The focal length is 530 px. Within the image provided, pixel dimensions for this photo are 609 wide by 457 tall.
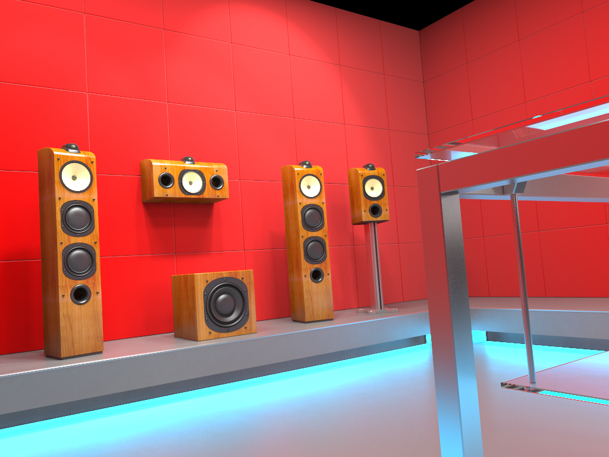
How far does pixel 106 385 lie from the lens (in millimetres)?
2348

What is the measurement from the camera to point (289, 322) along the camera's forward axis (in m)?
3.44

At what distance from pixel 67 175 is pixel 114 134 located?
761 mm

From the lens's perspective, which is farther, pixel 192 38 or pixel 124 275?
pixel 192 38

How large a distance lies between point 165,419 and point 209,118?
2.11 metres

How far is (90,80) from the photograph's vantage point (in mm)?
3221

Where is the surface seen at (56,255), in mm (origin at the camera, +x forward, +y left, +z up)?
(2503, 1175, -128)

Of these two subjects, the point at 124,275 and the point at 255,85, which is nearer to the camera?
the point at 124,275

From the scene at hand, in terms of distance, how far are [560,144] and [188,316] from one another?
2.72 m

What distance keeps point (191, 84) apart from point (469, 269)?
2736 mm

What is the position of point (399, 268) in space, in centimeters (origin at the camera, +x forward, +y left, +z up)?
(452, -81, -34)

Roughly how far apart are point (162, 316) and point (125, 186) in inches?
33.3

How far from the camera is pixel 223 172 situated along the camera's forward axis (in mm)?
3410

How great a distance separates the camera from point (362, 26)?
4.57 meters

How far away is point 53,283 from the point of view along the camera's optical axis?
99.8 inches

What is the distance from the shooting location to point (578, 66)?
375cm

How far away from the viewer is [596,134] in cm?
33

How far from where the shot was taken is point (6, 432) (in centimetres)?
222

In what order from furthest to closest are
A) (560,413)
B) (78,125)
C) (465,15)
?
(465,15), (78,125), (560,413)

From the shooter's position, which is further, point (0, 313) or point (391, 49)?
point (391, 49)

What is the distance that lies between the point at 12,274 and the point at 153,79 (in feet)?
4.85

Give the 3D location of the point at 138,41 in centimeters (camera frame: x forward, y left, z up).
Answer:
(342, 108, 121)

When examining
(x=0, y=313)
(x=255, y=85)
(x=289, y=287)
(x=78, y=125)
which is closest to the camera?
(x=0, y=313)
